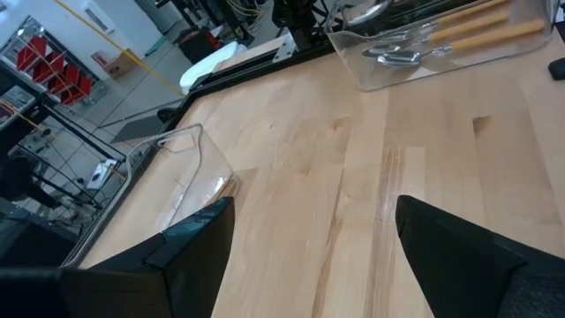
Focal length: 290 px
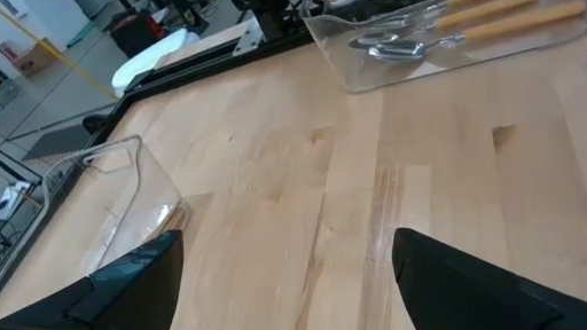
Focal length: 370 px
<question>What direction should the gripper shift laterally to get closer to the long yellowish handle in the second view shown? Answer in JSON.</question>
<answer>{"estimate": "right"}</answer>
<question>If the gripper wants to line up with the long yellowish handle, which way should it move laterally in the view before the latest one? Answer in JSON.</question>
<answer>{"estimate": "right"}</answer>
